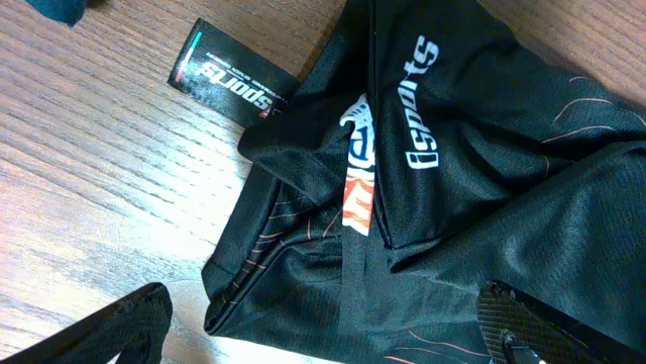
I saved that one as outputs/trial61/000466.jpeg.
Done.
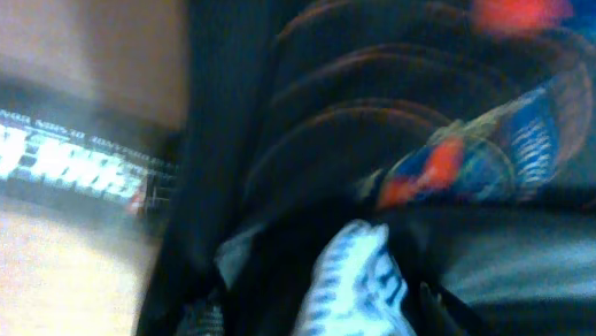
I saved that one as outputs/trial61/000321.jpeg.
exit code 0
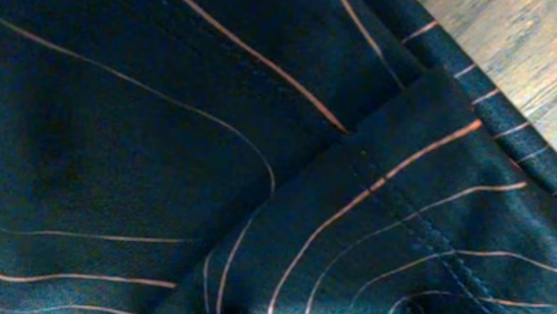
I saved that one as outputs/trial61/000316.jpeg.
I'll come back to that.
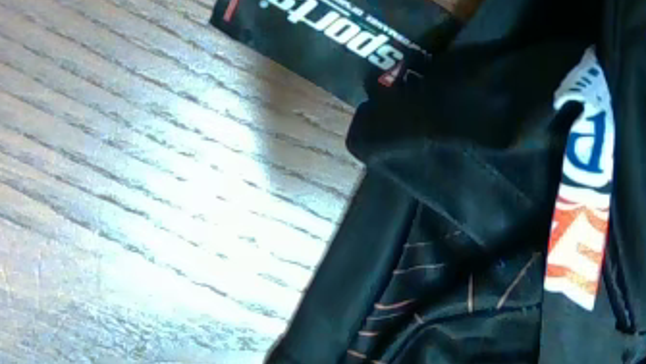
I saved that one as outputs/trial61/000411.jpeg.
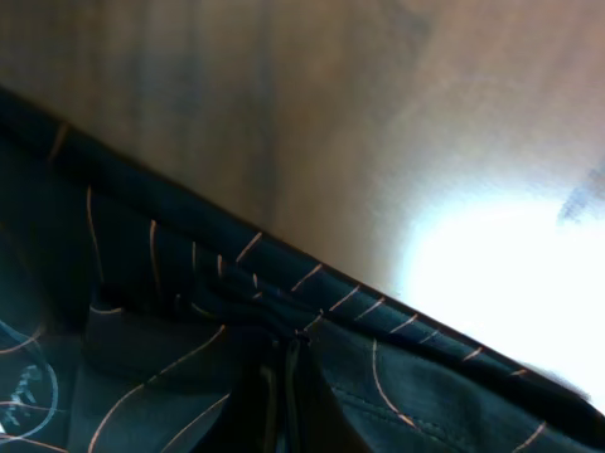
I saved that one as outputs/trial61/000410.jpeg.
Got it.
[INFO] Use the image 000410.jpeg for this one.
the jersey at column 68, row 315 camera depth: 3.7 inches
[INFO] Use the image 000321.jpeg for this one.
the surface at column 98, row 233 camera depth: 3.4 inches
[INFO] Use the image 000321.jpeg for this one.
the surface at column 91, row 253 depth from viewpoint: 3.5 inches
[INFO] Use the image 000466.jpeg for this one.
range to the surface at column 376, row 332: 6.9 inches
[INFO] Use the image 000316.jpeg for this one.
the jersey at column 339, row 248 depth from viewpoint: 3.6 inches
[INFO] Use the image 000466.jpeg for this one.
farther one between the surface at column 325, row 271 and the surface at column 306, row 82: the surface at column 325, row 271
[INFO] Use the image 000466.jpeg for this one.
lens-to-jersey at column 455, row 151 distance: 5.7 inches
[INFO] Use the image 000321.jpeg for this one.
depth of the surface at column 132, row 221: 3.4 inches
